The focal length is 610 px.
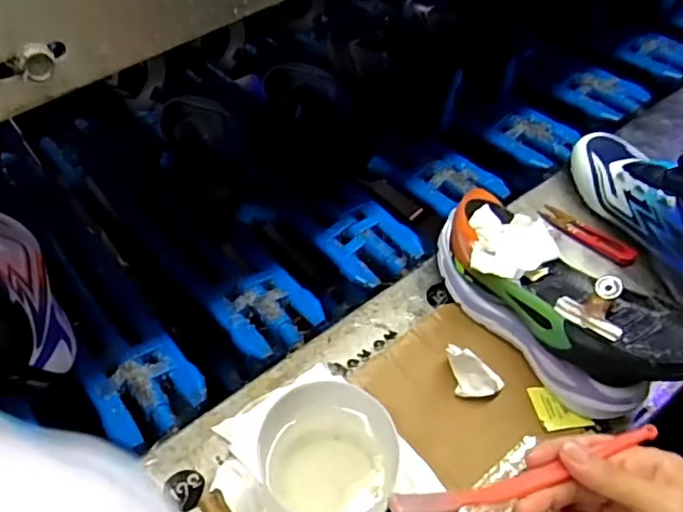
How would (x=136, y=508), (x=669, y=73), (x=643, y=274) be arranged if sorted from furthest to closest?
(x=669, y=73) > (x=643, y=274) > (x=136, y=508)

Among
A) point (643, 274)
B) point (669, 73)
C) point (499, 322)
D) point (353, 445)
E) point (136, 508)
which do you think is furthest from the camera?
point (669, 73)

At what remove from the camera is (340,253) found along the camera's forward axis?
67.0 centimetres

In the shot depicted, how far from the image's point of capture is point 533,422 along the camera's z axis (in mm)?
500

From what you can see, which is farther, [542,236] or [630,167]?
[630,167]

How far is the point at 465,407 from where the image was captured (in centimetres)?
51.0

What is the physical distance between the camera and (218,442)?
0.496 meters

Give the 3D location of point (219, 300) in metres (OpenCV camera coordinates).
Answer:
(-0.127, 0.046, 0.625)

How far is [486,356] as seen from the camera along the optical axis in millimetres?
538

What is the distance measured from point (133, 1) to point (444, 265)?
377 mm

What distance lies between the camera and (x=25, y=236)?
638mm

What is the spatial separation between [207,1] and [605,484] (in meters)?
0.331

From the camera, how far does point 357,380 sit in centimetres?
52.6

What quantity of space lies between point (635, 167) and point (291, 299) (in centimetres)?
36.4

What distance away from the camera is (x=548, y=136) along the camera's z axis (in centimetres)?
78.9

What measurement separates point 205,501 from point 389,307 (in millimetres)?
239

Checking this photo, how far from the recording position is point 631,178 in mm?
602

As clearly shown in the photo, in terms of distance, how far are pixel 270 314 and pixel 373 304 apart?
0.344ft

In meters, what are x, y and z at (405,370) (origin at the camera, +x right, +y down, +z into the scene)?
(0.056, 0.101, 0.533)

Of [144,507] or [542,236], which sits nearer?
[144,507]

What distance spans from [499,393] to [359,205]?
0.284 metres

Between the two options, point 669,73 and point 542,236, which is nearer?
point 542,236

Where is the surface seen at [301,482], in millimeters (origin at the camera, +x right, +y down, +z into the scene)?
(-30, 168, 446)
